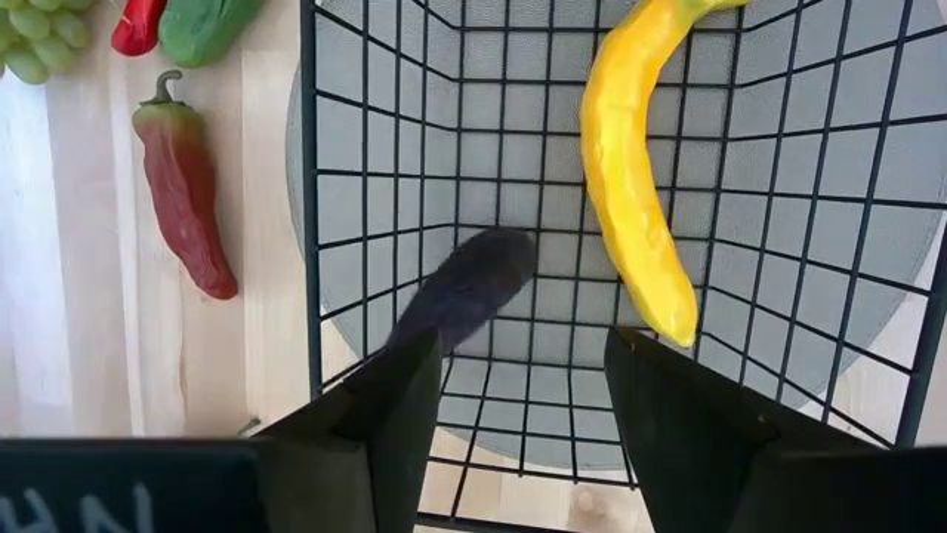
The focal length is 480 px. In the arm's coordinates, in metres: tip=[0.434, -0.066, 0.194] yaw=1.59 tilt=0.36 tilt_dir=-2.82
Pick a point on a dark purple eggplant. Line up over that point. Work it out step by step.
Dark purple eggplant: pixel (508, 258)
Spot straight below the gripper: (530, 298)
Gap right in the image ≈ -0.011 m
Gap up in the image ≈ 0.024 m
Image right, in the arm's axes = (cos(yaw), sin(yaw)) = (cos(1.59), sin(1.59)) = (-0.019, 1.000)
Image up, in the arm's axes = (-sin(yaw), cos(yaw)) = (-1.000, -0.019)
Move = gap right × image right + gap up × image up = -0.011 × (-0.019, 1.000) + 0.024 × (-1.000, -0.019) = (-0.024, -0.011) m
Goal = tip + move = (0.434, -0.066) + (-0.024, -0.011) = (0.410, -0.077) m
Distance to move = √((-0.024)² + (-0.011)²) = 0.026 m
Lined up to begin with (within 0.02 m)? 0.026 ≥ 0.02, so no
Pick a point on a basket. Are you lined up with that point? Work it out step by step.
Basket: pixel (796, 132)
Spot straight below the gripper: (530, 298)
Gap right in the image ≈ 0.141 m
Gap up in the image ≈ 0.089 m
Image right, in the arm's axes = (cos(yaw), sin(yaw)) = (cos(1.59), sin(1.59)) = (-0.019, 1.000)
Image up, in the arm's axes = (-sin(yaw), cos(yaw)) = (-1.000, -0.019)
Move = gap right × image right + gap up × image up = 0.141 × (-0.019, 1.000) + 0.089 × (-1.000, -0.019) = (-0.092, 0.139) m
Goal = tip + move = (0.434, -0.066) + (-0.092, 0.139) = (0.342, 0.073) m
Distance to move = √((-0.092)² + 0.139²) = 0.167 m
Lined up (within 0.02 m)? 0.167 ≥ 0.02, so no
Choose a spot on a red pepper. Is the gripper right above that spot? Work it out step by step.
Red pepper: pixel (166, 120)
Spot straight below the gripper: (530, 298)
Gap right in the image ≈ -0.207 m
Gap up in the image ≈ 0.105 m
Image right, in the arm's axes = (cos(yaw), sin(yaw)) = (cos(1.59), sin(1.59)) = (-0.019, 1.000)
Image up, in the arm's axes = (-sin(yaw), cos(yaw)) = (-1.000, -0.019)
Move = gap right × image right + gap up × image up = -0.207 × (-0.019, 1.000) + 0.105 × (-1.000, -0.019) = (-0.101, -0.209) m
Goal = tip + move = (0.434, -0.066) + (-0.101, -0.209) = (0.333, -0.275) m
Distance to move = √((-0.101)² + (-0.209)²) = 0.232 m
Lined up (within 0.02 m)? 0.232 ≥ 0.02, so no
